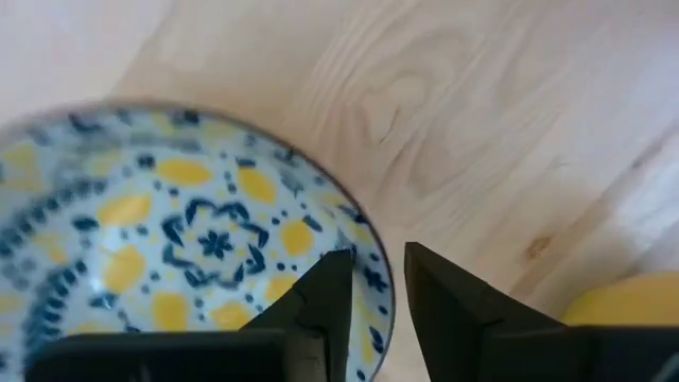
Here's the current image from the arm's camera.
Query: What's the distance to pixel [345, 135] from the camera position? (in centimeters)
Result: Somewhere near 13.5 centimeters.
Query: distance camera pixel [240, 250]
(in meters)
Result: Estimated at 0.136 meters.
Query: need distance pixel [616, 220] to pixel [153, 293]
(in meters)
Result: 0.212 meters
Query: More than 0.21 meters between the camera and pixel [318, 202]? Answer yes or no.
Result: no
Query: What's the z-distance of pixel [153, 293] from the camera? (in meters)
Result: Somewhere near 0.137 meters.
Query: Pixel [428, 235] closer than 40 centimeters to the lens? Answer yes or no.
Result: yes
